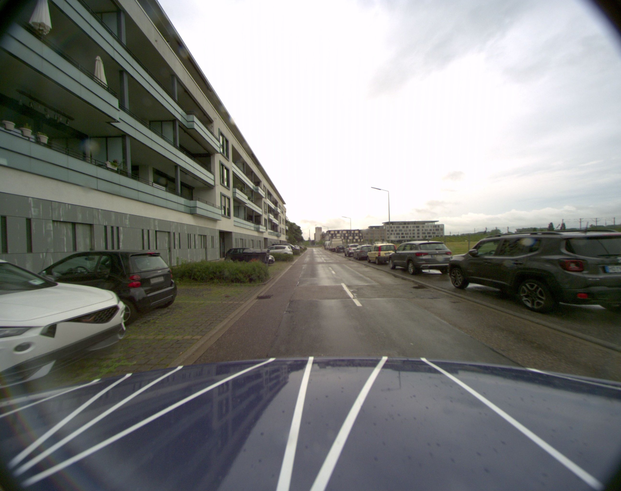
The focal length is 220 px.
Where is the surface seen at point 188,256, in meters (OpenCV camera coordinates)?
(-9.89, 0.68, 17.51)

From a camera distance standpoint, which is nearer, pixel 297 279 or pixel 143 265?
pixel 143 265

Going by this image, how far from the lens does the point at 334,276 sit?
38.7 feet

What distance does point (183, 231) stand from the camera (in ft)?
55.4

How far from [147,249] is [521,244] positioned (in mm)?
16970

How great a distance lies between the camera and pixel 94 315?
117 inches

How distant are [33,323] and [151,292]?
2.47 metres

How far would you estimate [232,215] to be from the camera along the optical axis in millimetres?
27325

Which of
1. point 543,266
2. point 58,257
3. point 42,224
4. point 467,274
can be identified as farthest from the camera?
point 58,257

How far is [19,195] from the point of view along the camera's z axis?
24.6 feet

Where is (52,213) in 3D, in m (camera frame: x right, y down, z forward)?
(-10.05, -1.33, 8.46)

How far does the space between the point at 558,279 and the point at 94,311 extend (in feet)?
25.6

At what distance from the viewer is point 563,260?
4079 mm

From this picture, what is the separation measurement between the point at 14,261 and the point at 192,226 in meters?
11.2

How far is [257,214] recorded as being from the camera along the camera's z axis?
42450mm

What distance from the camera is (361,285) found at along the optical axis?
29.9 ft

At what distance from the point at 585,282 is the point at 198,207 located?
20.7 m

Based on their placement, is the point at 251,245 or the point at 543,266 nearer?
the point at 543,266

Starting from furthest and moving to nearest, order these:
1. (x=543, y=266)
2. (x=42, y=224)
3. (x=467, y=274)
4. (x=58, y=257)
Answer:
(x=58, y=257) → (x=42, y=224) → (x=467, y=274) → (x=543, y=266)

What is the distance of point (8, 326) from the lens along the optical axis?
2.33m

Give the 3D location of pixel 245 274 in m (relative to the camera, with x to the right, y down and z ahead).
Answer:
(-2.81, 1.14, 9.27)

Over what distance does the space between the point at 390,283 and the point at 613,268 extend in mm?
5843

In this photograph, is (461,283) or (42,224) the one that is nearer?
(461,283)
